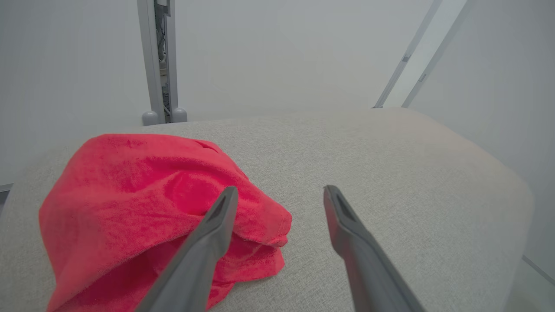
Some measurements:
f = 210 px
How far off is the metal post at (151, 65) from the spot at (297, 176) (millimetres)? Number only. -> 479
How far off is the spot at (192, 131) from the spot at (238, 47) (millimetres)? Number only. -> 415
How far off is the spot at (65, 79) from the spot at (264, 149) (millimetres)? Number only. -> 482
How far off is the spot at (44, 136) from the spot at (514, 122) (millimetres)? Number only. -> 1302
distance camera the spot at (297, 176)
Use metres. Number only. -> 0.266
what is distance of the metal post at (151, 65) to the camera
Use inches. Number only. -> 20.3
